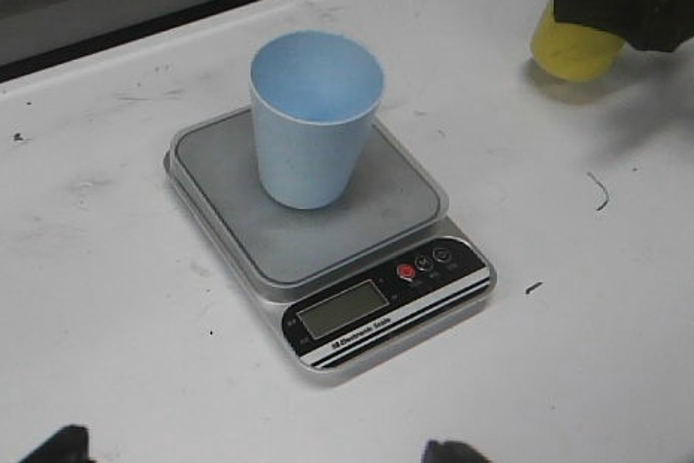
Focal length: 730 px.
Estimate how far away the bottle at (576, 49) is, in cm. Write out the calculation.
Real size ≈ 6.0 cm
Edge pixels: (538, 28), (608, 68)
Size in pixels = √((608 − 538)² + (68 − 28)²) = 81 px
Depth = focal length × real size / size in pixels = 730 × 6.0 / 81 = 54.1 cm
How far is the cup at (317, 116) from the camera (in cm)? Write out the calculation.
Real size ≈ 9.9 cm
Edge pixels: (317, 32), (317, 206)
Size in pixels = 206 − 32 = 174 px
Depth = focal length × real size / size in pixels = 730 × 9.9 / 174 = 41.5 cm
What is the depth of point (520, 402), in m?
0.43
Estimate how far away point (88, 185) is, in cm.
51.0
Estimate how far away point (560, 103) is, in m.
0.58
